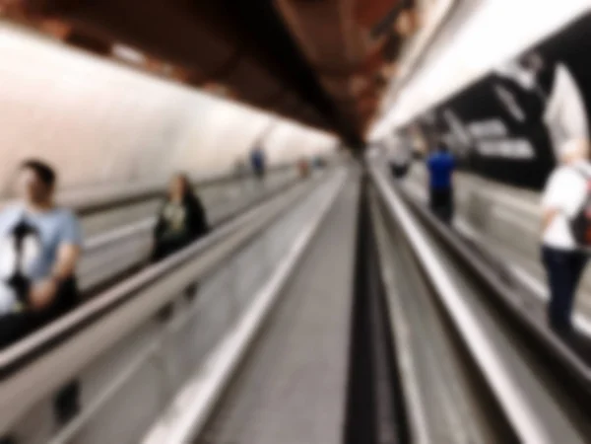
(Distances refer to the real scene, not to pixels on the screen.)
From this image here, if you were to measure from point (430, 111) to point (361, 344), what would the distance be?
9462 mm

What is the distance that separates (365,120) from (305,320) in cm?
2626

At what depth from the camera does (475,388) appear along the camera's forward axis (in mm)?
3865

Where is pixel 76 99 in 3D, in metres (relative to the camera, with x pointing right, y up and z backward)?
(-2.31, 1.29, -7.20)

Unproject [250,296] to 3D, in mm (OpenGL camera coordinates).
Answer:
(-442, -734, -6746)

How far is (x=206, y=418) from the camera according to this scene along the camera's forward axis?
361 cm

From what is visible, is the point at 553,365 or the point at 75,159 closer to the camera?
the point at 553,365

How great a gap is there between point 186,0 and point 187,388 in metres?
3.26

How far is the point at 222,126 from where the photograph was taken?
528 inches

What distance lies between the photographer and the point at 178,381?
13.2 ft

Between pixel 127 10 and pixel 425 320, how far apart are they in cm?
366

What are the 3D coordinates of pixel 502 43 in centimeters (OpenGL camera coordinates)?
(230, 197, -758)

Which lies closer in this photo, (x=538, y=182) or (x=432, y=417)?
(x=432, y=417)

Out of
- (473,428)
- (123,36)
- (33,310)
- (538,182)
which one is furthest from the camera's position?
(538,182)

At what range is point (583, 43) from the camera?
17.4 feet

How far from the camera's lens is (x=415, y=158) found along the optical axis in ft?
66.4

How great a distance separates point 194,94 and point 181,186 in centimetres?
462

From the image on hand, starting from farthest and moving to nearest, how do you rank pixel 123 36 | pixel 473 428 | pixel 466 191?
pixel 466 191, pixel 123 36, pixel 473 428

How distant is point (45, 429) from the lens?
3.04 meters

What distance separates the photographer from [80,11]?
5.22 metres

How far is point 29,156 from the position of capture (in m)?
7.02

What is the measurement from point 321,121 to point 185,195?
21392mm

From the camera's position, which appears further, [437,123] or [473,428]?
[437,123]
